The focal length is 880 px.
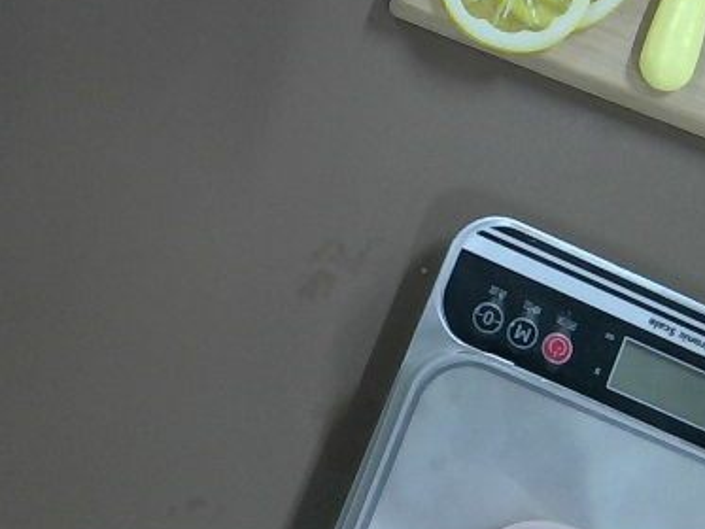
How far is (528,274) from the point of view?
0.343 m

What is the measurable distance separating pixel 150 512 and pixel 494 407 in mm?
138

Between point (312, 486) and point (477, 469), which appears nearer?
point (477, 469)

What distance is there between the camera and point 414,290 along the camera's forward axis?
357mm

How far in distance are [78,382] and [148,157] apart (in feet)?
0.301

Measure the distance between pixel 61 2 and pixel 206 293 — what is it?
12.8 centimetres

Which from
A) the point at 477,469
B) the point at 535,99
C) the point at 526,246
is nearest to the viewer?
the point at 477,469

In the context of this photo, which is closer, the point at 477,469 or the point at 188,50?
the point at 477,469

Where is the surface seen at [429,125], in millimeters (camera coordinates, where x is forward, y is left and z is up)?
(359, -31, 56)

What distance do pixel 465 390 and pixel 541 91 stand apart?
0.426ft

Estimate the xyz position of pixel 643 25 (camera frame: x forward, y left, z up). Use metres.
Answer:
(0.357, -0.115, 0.095)

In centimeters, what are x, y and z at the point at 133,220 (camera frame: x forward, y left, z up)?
(33.9, 8.6, 1.7)

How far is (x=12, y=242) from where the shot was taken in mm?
332

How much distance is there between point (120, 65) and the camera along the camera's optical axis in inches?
13.37

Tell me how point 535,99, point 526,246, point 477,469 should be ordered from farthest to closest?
point 535,99
point 526,246
point 477,469

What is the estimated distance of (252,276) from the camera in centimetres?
34.6

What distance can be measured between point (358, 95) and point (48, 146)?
12.4 centimetres

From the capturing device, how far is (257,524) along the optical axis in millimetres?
345

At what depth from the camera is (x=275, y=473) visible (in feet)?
1.137

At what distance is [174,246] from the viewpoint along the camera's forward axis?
342mm

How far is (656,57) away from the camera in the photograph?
35.1 centimetres
